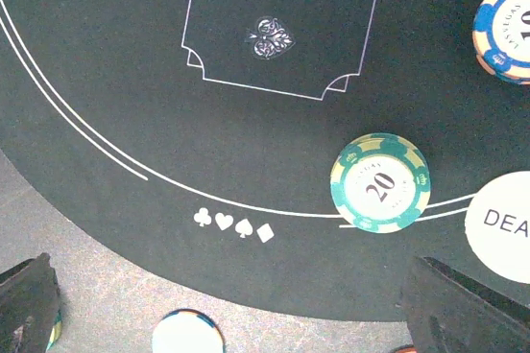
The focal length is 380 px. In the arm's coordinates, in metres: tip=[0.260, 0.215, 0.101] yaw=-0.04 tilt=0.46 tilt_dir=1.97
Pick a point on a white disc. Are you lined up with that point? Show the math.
White disc: pixel (187, 341)
Spot straight below the gripper: (267, 208)
Offset right in the picture ≈ -0.042 m
Offset up in the picture ≈ -0.073 m
Picture right, in the arm's axes = (cos(yaw), sin(yaw)) = (cos(-0.04), sin(-0.04)) = (0.999, -0.040)
Picture up, in the arm's axes = (-sin(yaw), cos(yaw)) = (0.040, 0.999)
Move = offset right × picture right + offset up × picture up = -0.042 × (0.999, -0.040) + (-0.073) × (0.040, 0.999) = (-0.045, -0.071) m
Target = tip + move = (0.260, 0.215) + (-0.045, -0.071) = (0.215, 0.144) m
Distance to move = √((-0.045)² + (-0.071)²) = 0.084 m
Lined up (within 0.02 m)? 0.084 ≥ 0.02, so no
